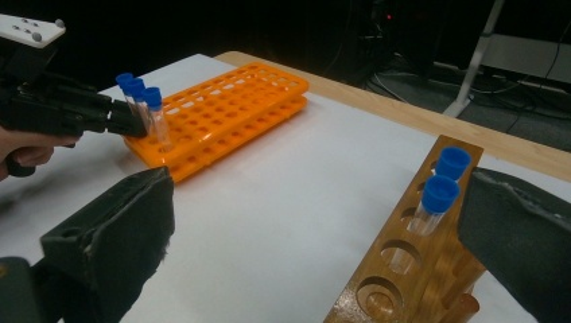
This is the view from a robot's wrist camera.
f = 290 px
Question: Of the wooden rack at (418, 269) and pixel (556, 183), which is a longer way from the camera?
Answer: Looks like pixel (556, 183).

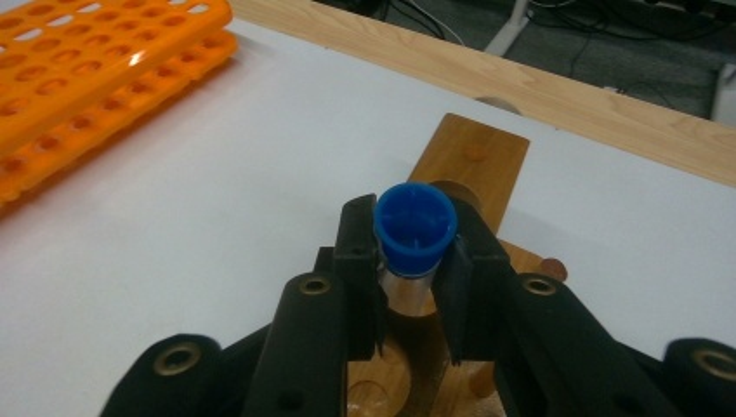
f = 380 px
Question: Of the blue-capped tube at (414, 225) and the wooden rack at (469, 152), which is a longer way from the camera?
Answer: Looks like the wooden rack.

